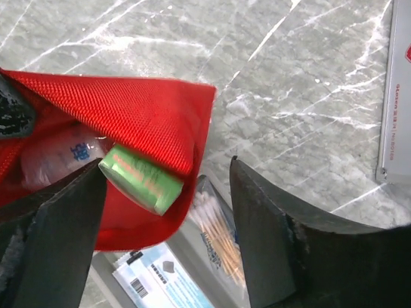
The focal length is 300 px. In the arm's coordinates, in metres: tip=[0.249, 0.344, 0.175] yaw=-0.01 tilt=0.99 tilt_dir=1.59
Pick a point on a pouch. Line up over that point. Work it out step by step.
Pouch: pixel (134, 112)
Spot straight below the gripper: (167, 166)
Error right in the image ≈ -0.010 m
Error up in the image ≈ 0.021 m
Image right, in the arm's axes = (cos(yaw), sin(yaw)) = (cos(-0.01), sin(-0.01)) = (1.000, -0.010)
Image up, in the arm's axes = (-sin(yaw), cos(yaw)) = (0.010, 1.000)
Move = error right × image right + error up × image up = -0.010 × (1.000, -0.010) + 0.021 × (0.010, 1.000) = (-0.010, 0.021) m
New position = tip + move = (0.249, 0.344) + (-0.010, 0.021) = (0.239, 0.365) m
Distance to move = √((-0.010)² + 0.021²) = 0.023 m
Lined up already (within 0.02 m)? 0.023 ≥ 0.02, so no
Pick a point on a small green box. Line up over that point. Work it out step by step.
Small green box: pixel (142, 177)
Spot straight below the gripper: (167, 166)
Error right in the image ≈ -0.008 m
Error up in the image ≈ -0.004 m
Image right, in the arm's axes = (cos(yaw), sin(yaw)) = (cos(-0.01), sin(-0.01)) = (1.000, -0.010)
Image up, in the arm's axes = (-sin(yaw), cos(yaw)) = (0.010, 1.000)
Move = error right × image right + error up × image up = -0.008 × (1.000, -0.010) + (-0.004) × (0.010, 1.000) = (-0.008, -0.004) m
New position = tip + move = (0.249, 0.344) + (-0.008, -0.004) = (0.241, 0.340) m
Distance to move = √((-0.008)² + (-0.004)²) = 0.009 m
Lined up already (within 0.02 m)? 0.009 < 0.02, so yes
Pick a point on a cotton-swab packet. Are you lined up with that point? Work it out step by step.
Cotton-swab packet: pixel (219, 235)
Spot straight below the gripper: (167, 166)
Error right in the image ≈ 0.038 m
Error up in the image ≈ -0.068 m
Image right, in the arm's axes = (cos(yaw), sin(yaw)) = (cos(-0.01), sin(-0.01)) = (1.000, -0.010)
Image up, in the arm's axes = (-sin(yaw), cos(yaw)) = (0.010, 1.000)
Move = error right × image right + error up × image up = 0.038 × (1.000, -0.010) + (-0.068) × (0.010, 1.000) = (0.037, -0.068) m
New position = tip + move = (0.249, 0.344) + (0.037, -0.068) = (0.286, 0.276) m
Distance to move = √(0.037² + (-0.068)²) = 0.077 m
Lined up (within 0.02 m)? 0.077 ≥ 0.02, so no
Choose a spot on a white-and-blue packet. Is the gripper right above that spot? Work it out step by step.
White-and-blue packet: pixel (157, 278)
Spot straight below the gripper: (167, 166)
Error right in the image ≈ -0.022 m
Error up in the image ≈ -0.109 m
Image right, in the arm's axes = (cos(yaw), sin(yaw)) = (cos(-0.01), sin(-0.01)) = (1.000, -0.010)
Image up, in the arm's axes = (-sin(yaw), cos(yaw)) = (0.010, 1.000)
Move = error right × image right + error up × image up = -0.022 × (1.000, -0.010) + (-0.109) × (0.010, 1.000) = (-0.023, -0.109) m
New position = tip + move = (0.249, 0.344) + (-0.023, -0.109) = (0.226, 0.235) m
Distance to move = √((-0.023)² + (-0.109)²) = 0.111 m
Lined up (within 0.02 m)? 0.111 ≥ 0.02, so no
